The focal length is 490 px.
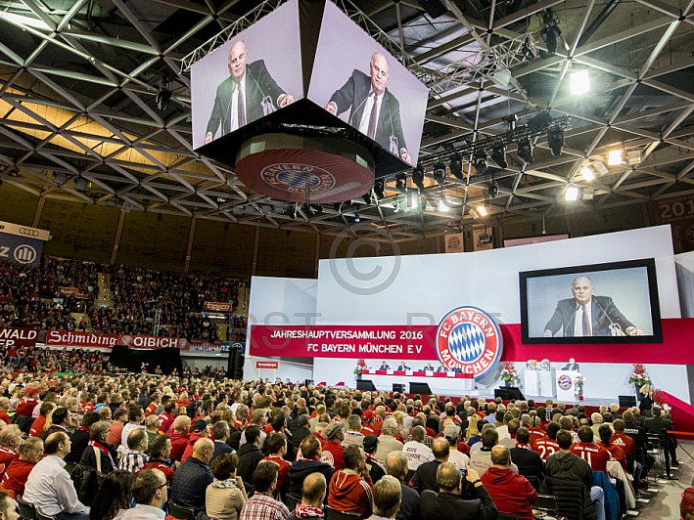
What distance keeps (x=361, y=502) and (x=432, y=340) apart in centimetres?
1665

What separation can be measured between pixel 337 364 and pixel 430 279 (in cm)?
590

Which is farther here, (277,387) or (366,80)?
(277,387)

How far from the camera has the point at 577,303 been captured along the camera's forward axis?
56.1 feet

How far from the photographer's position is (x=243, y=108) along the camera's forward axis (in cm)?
1017

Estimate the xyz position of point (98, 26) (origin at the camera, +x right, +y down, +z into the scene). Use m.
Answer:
(-7.32, -6.88, 14.59)

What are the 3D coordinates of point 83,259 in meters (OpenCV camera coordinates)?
(-16.31, -0.03, 30.73)

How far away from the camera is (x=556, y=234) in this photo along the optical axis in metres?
24.9

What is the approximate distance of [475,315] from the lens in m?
19.5

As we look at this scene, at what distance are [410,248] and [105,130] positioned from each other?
18225 mm

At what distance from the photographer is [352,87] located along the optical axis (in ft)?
32.0

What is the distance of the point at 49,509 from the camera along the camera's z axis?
4059mm

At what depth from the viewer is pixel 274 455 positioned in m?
4.85

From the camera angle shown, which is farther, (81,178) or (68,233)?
(68,233)

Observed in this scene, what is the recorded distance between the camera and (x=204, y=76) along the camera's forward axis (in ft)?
36.3

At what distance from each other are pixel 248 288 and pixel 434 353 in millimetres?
16953

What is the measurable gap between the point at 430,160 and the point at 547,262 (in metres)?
6.17

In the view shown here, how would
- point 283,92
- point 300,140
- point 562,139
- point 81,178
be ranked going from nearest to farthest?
point 283,92 < point 300,140 < point 562,139 < point 81,178

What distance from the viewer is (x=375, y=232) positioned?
30.8m

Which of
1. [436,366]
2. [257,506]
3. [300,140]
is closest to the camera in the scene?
[257,506]

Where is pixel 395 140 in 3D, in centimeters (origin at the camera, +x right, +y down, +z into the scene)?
(113, -275, 1111)

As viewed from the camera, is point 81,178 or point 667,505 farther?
point 81,178

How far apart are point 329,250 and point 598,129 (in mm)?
19663
